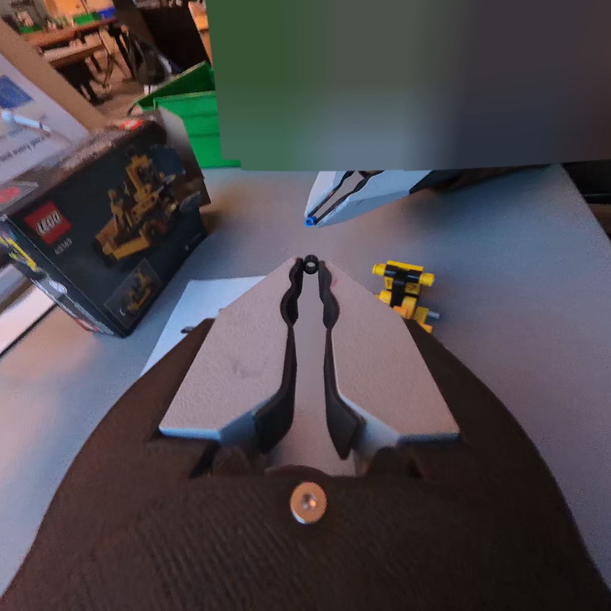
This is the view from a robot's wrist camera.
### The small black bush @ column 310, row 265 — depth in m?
0.147

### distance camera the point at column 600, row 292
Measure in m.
0.211

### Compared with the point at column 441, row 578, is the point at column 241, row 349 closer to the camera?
no

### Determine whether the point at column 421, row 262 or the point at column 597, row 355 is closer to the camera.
point at column 597, row 355

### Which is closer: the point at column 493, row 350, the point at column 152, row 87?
point at column 493, row 350

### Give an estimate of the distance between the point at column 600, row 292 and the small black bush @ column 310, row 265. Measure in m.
0.217

